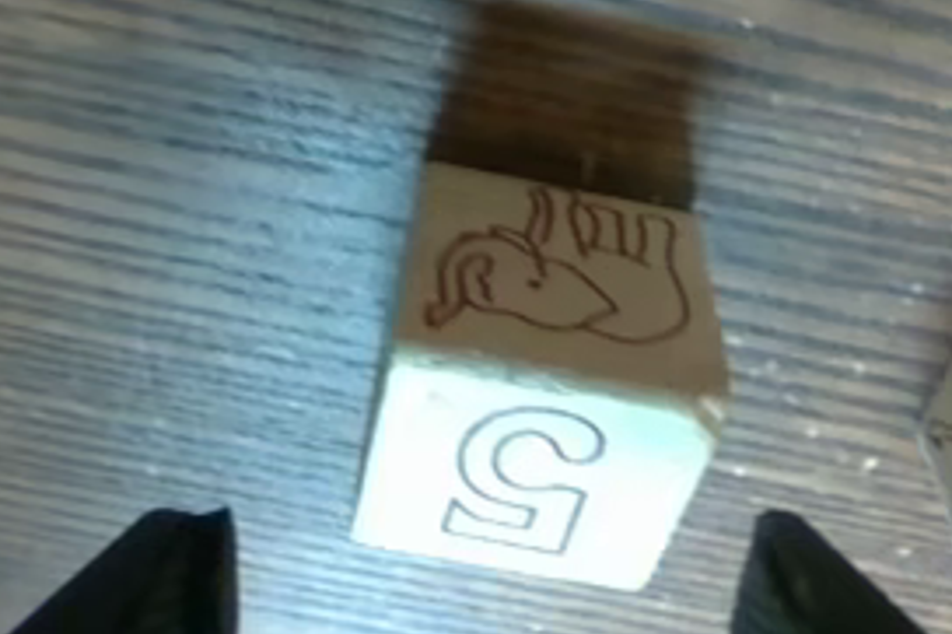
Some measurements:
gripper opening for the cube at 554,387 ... 3.0 cm
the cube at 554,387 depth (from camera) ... 9.8 cm
